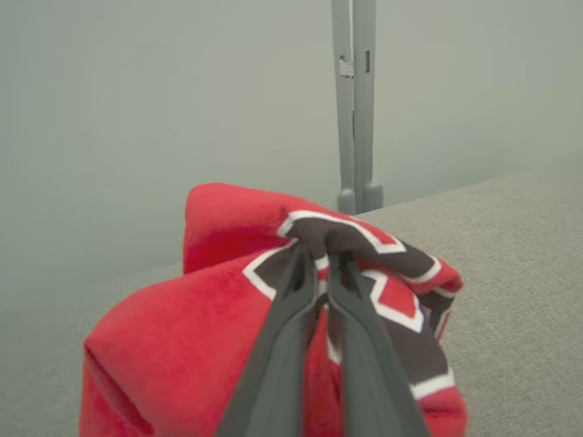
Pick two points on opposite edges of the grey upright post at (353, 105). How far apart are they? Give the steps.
Physical span ≈ 7.4 cm
Edges: (336, 106), (374, 105)
Span in the image = √((374 − 336)² + (106 − 105)²) = 38 px
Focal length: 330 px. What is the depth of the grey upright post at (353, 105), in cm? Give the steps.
Depth = focal length × physical span ÷ span in the image = 330 × 7.4 ÷ 38 = 64.3 cm
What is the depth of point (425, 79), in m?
0.616
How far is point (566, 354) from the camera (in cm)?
23.4
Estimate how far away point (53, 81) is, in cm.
45.6
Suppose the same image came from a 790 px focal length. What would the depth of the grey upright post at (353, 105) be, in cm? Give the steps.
Depth = focal length × physical span ÷ span in the image = 790 × 7.4 ÷ 38 = 153.8 cm
